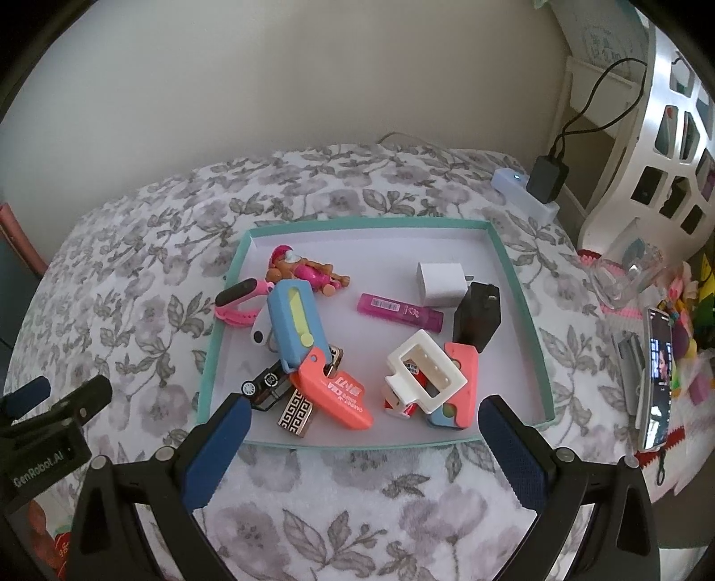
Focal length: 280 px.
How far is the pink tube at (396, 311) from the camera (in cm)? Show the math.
True size ≈ 7.9 cm
Opposite edges: (358, 301), (442, 323)
Size in pixels = √((442 - 358)² + (323 - 301)²) = 87 px
Distance from the camera = focal length · true size / size in pixels = 280 · 7.9 / 87 = 25.4 cm
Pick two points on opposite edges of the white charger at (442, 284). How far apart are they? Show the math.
True size ≈ 4.2 cm
Opposite edges: (442, 263), (442, 307)
Size in pixels = 307 - 263 = 44 px
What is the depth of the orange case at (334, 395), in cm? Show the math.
True size ≈ 3.3 cm
Opposite edges: (321, 410), (351, 376)
Size in pixels = √((351 - 321)² + (410 - 376)²) = 45 px
Distance from the camera = focal length · true size / size in pixels = 280 · 3.3 / 45 = 20.5 cm
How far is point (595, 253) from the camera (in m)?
0.303
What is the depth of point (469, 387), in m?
0.197
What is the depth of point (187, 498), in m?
0.052
